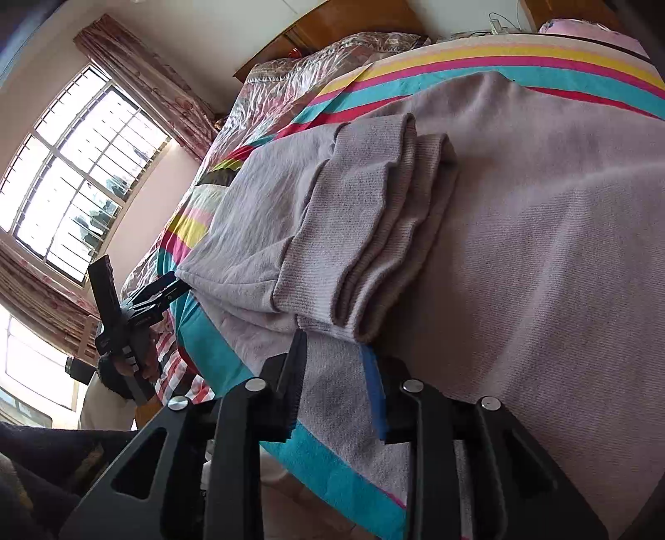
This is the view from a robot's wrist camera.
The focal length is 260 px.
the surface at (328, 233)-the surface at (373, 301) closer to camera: the surface at (373, 301)
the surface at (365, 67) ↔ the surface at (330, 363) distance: 21.1in
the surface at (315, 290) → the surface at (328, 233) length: 1.4in
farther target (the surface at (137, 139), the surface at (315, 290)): the surface at (137, 139)
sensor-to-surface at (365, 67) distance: 15.4in
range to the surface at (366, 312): 4.7in
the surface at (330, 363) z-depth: 5.6in
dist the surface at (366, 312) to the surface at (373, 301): 0.2in
